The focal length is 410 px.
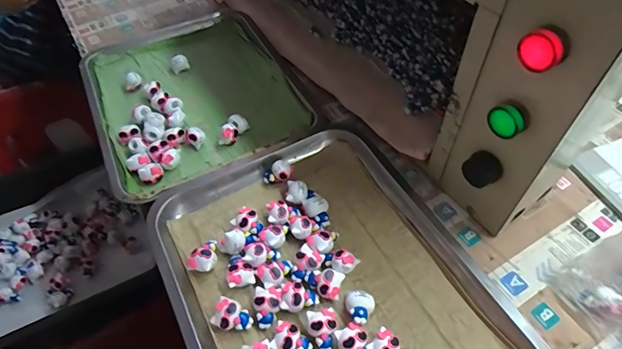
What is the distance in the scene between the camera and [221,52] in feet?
2.08

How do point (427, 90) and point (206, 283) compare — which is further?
point (427, 90)

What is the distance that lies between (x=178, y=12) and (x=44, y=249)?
1.539ft

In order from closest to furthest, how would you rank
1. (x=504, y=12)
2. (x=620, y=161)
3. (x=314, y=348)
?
(x=504, y=12)
(x=314, y=348)
(x=620, y=161)

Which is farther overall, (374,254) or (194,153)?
(194,153)

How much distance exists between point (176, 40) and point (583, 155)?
590 mm

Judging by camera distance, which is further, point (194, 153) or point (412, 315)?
point (194, 153)

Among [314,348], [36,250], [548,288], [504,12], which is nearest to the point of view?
[504,12]

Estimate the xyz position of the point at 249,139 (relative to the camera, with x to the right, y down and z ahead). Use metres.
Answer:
(-0.077, -0.044, 0.511)

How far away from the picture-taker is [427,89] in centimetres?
52.6

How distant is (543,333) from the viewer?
368 mm

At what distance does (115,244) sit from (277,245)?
16.46 inches

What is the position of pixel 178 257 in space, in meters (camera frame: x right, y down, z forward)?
(-0.136, 0.086, 0.425)

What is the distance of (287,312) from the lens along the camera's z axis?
1.234ft

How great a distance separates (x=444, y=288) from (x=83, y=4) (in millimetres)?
783

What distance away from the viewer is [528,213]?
1.443ft

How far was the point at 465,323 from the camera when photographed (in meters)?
0.37

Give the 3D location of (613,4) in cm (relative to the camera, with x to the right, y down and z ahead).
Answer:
(17.1, -9.6, 23.4)

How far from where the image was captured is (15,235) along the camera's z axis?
0.70 metres

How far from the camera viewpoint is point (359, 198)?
0.45 m

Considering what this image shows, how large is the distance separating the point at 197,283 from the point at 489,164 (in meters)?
0.30

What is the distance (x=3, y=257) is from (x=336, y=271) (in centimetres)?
61.8

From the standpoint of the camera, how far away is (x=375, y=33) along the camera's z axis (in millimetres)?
601
